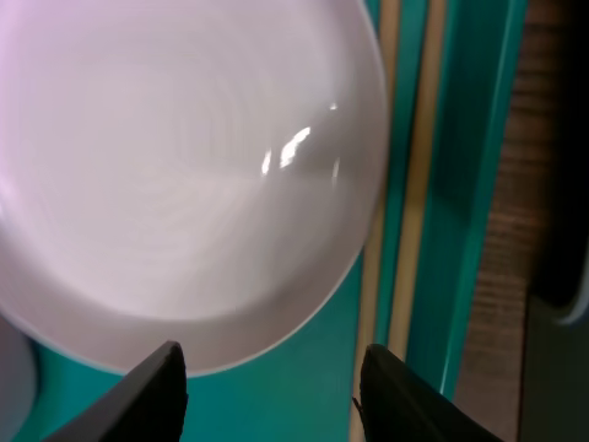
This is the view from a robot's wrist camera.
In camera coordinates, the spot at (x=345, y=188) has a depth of 5.8 in.
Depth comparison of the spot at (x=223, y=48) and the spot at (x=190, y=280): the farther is the spot at (x=190, y=280).
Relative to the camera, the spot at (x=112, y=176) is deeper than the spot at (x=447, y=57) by 1.0 in.
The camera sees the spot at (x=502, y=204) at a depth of 5.7 in.
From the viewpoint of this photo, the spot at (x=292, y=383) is 6.7 in away.
